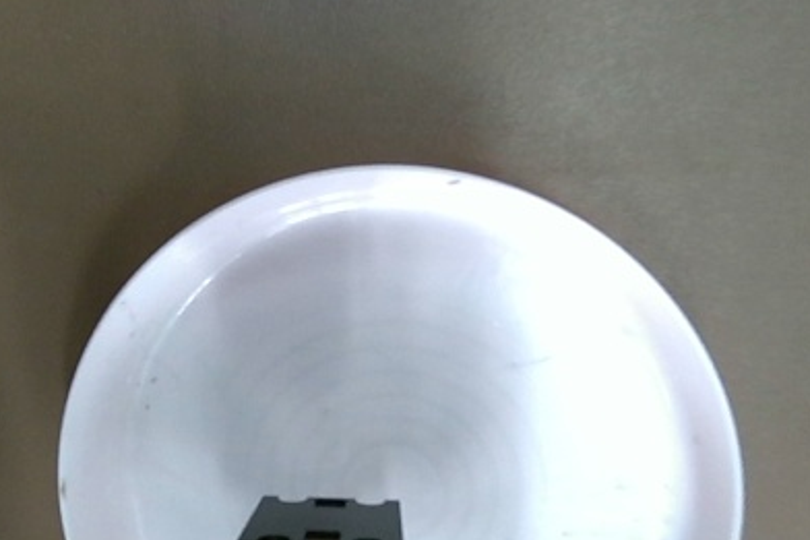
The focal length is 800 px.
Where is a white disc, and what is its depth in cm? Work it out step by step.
Pixel: (426, 338)
Edges: (69, 397), (741, 500)
Apparent size = √((741 - 69)² + (500 - 397)²) = 680 px
Physical size ≈ 18.2 cm
Distance = focal length · physical size / apparent size = 800 · 18.2 / 680 = 21.4 cm
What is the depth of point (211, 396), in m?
0.228
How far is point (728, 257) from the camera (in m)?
0.209
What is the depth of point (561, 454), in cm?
22.5
